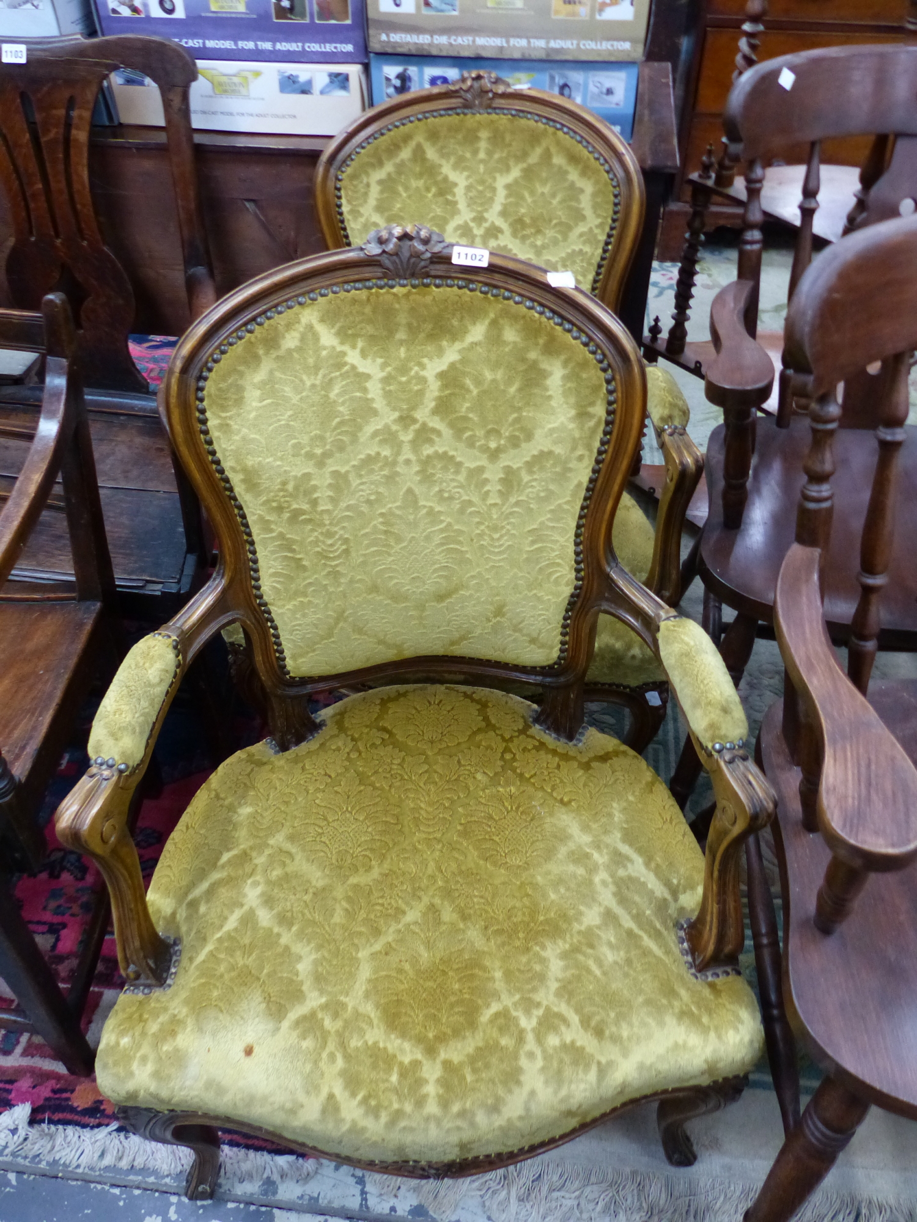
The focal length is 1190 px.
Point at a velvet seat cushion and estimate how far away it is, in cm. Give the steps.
Location: (424, 940)
Endpoints: (116, 1003), (693, 910)
Apparent size = √((693 - 116)² + (1003 - 910)²) = 584 px
Actual size ≈ 55.2 cm
Depth = focal length · actual size / apparent size = 1190 · 55.2 / 584 = 112.5 cm
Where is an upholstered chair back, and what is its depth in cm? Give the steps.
Location: (408, 457)
Endpoints: (173, 365), (606, 537)
Apparent size = √((606 - 173)² + (537 - 365)²) = 466 px
Actual size ≈ 45.4 cm
Depth = focal length · actual size / apparent size = 1190 · 45.4 / 466 = 115.9 cm
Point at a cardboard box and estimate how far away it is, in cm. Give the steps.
Location: (521, 74)
Endpoints: (369, 67), (636, 91)
Apparent size = √((636 - 369)² + (91 - 67)²) = 268 px
Actual size ≈ 40.6 cm
Depth = focal length · actual size / apparent size = 1190 · 40.6 / 268 = 180.3 cm
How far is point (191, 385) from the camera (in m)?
1.104
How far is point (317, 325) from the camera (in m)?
1.104
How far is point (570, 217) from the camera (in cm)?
158.3
